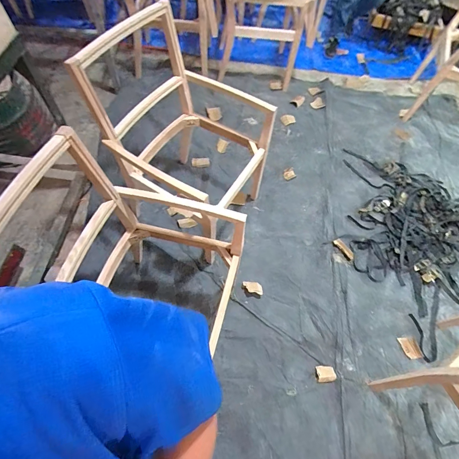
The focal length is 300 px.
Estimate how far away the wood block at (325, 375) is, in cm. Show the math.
Endpoints: (315, 374), (336, 374)
Actual size ≈ 9.4 cm
Size in pixels = 336 - 315 = 21 px
Depth = focal length * actual size / size in pixels = 300 * 9.4 / 21 = 134.3 cm
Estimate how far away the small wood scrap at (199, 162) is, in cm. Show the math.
Endpoints: (191, 163), (210, 162)
Actual size ≈ 12.4 cm
Size in pixels = sqrt((210 - 191)^2 + (163 - 162)^2) = 19 px
Depth = focal length * actual size / size in pixels = 300 * 12.4 / 19 = 195.8 cm
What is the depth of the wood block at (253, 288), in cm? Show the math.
Endpoints: (242, 284), (262, 290)
Actual size ≈ 11.1 cm
Size in pixels = sqrt((262 - 242)^2 + (290 - 284)^2) = 21 px
Depth = focal length * actual size / size in pixels = 300 * 11.1 / 21 = 158.6 cm
